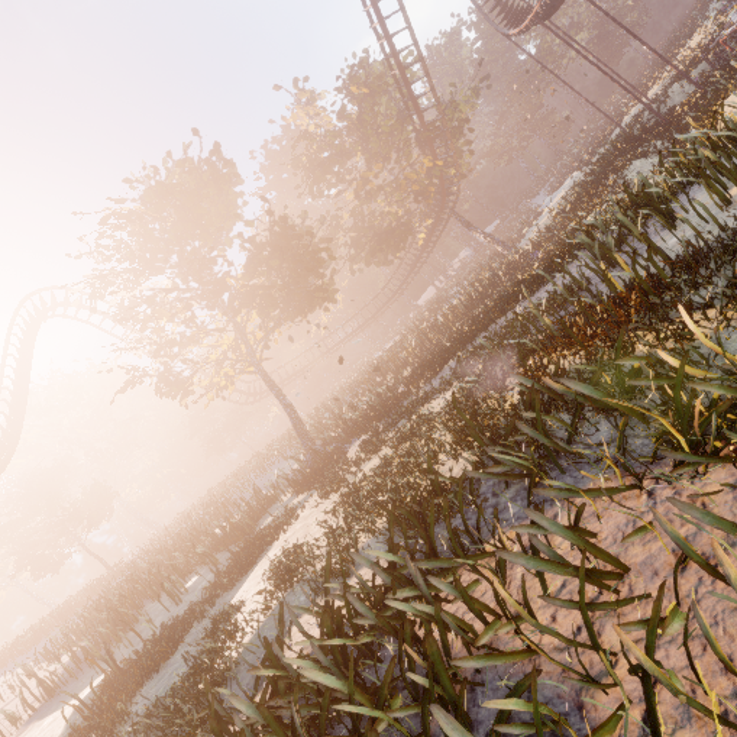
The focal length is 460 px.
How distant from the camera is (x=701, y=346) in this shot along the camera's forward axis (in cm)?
466

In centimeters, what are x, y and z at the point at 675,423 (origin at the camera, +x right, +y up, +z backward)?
(244, -44, -361)

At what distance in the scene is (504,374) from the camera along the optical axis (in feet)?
32.3

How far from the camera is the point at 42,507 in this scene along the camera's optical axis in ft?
134

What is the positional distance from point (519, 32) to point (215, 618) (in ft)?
113

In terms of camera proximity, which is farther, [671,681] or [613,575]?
[613,575]

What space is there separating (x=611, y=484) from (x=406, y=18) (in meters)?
30.4

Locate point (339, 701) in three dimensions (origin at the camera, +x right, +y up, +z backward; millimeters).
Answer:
(-249, -2933, -4125)

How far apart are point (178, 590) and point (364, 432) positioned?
8.49 m

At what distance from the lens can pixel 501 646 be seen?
3416 mm

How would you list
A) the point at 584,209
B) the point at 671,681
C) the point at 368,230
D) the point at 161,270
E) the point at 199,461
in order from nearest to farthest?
1. the point at 671,681
2. the point at 161,270
3. the point at 584,209
4. the point at 368,230
5. the point at 199,461

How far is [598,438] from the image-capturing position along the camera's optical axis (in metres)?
4.75

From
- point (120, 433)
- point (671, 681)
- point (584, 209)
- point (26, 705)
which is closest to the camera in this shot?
point (671, 681)

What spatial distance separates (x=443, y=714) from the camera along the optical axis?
84.9 inches

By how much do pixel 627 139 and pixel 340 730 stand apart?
1225 inches

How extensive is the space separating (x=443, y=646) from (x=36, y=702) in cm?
1975

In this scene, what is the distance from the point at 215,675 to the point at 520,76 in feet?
279

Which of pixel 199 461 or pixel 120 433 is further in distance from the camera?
pixel 199 461

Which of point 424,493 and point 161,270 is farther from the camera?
point 161,270

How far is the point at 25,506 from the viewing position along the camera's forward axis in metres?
40.2

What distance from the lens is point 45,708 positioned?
15027 millimetres

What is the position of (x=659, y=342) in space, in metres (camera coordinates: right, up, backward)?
(3.25, 0.29, -5.06)

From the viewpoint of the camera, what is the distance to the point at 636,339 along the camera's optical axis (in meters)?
6.03
